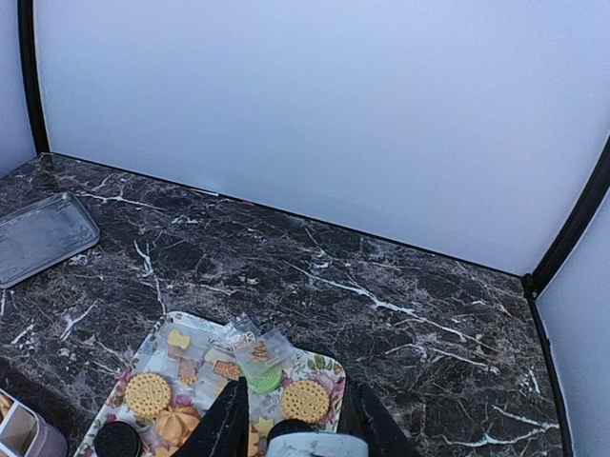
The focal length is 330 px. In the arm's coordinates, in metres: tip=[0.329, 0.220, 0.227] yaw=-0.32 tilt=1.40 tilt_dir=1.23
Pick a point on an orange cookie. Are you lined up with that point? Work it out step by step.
Orange cookie: at (306, 402)
Going straight down, the gripper lands: below the image
Gap right in the image: about 0.040 m
Gap up in the image: about 0.089 m
Image right, in the arm's axes = (cos(yaw), sin(yaw)) = (cos(-0.32), sin(-0.32)) = (0.949, -0.315)
Image up, in the arm's axes = (-sin(yaw), cos(yaw)) = (0.315, 0.949)
Move = gap right * image right + gap up * image up = 0.040 * (0.949, -0.315) + 0.089 * (0.315, 0.949) = (0.066, 0.072) m
Goal = tip + move = (0.329, 0.220) + (0.066, 0.072) = (0.395, 0.292) m
Length of the move = sqrt(0.066^2 + 0.072^2) = 0.098 m
Lined up (within 0.02 m)? 0.098 >= 0.02, so no
